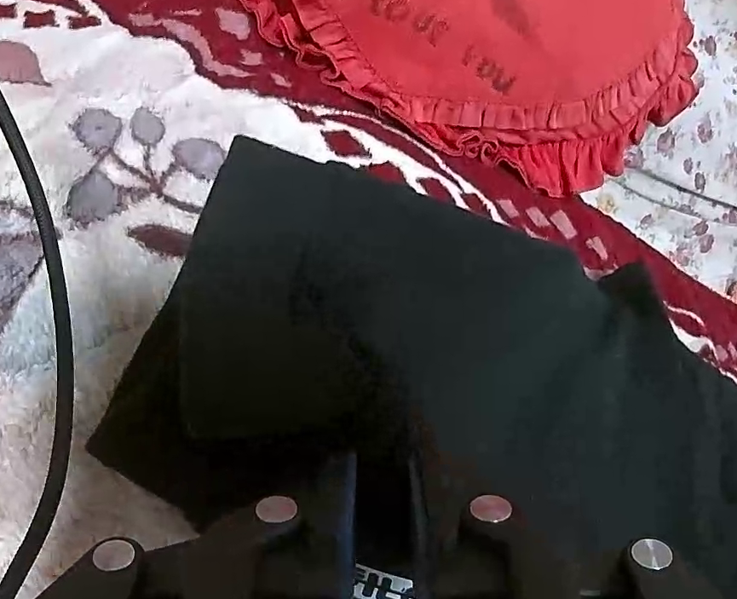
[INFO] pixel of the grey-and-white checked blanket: not in frame
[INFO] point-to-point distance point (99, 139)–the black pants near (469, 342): 0.164 m
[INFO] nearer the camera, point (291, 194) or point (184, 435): point (184, 435)
